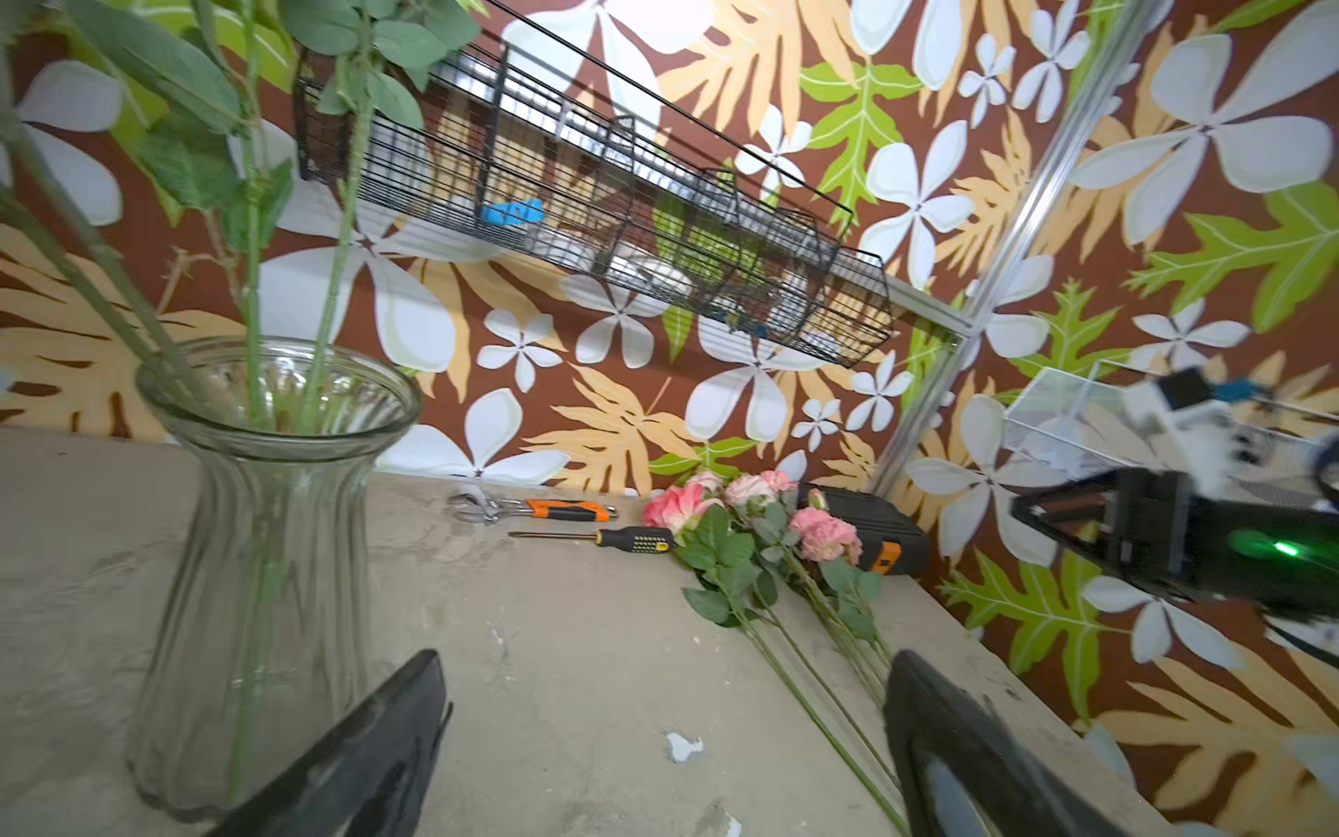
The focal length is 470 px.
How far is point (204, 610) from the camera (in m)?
0.195
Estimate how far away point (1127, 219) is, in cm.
66.3
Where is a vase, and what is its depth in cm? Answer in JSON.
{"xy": [258, 669], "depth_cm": 21.7}
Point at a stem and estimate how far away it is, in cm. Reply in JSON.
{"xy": [778, 623], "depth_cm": 52.7}
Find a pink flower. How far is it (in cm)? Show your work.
Position in the image: (830, 538)
Edge pixels: (799, 532), (858, 538)
Apparent size = √((858 − 799)² + (538 − 532)²) = 59 px
Physical size ≈ 7.2 cm
Depth = focal length × physical size ÷ apparent size = 470 × 7.2 ÷ 59 = 57.4 cm
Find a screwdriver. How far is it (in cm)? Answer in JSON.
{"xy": [634, 538], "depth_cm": 54.7}
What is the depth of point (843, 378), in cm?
78.5
